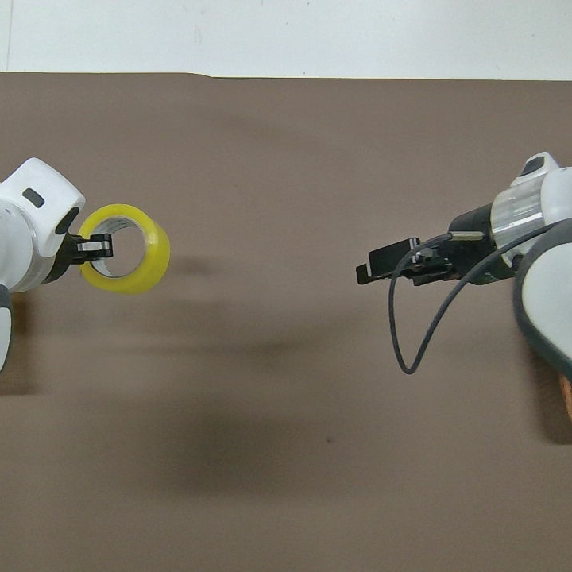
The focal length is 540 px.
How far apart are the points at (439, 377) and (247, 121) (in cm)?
52.1
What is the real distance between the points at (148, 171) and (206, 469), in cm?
48.9
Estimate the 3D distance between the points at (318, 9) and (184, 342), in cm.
62.7
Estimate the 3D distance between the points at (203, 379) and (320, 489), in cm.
24.8
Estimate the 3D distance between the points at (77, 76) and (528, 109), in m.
0.772
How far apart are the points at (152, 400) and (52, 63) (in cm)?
59.2
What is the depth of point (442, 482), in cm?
84.4
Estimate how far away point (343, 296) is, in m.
0.887
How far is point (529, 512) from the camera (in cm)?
84.0
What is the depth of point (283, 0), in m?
0.964
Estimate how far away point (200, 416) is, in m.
0.854
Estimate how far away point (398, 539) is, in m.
0.828
